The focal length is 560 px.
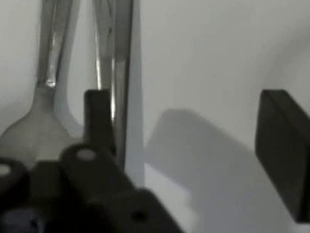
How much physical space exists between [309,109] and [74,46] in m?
0.09

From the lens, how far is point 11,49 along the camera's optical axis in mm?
186

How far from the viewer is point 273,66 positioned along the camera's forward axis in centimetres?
20.7

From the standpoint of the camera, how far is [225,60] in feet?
0.67

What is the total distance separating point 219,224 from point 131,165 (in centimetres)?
3.7

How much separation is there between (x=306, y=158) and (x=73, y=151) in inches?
2.19

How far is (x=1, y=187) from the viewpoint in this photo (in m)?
0.11

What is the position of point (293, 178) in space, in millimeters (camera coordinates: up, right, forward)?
(-15, 34, 149)

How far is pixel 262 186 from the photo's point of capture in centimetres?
20.7

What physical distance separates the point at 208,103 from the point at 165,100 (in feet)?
0.05

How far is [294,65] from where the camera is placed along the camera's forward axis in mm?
208

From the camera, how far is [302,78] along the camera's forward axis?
0.21 metres

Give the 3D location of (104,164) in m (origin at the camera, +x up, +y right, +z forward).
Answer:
(-0.010, -0.011, 0.122)

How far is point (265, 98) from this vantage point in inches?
6.64

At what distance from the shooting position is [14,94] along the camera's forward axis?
0.19 meters

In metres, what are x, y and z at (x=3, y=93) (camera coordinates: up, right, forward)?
(0.008, -0.051, 0.186)

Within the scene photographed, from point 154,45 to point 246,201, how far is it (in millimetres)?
63
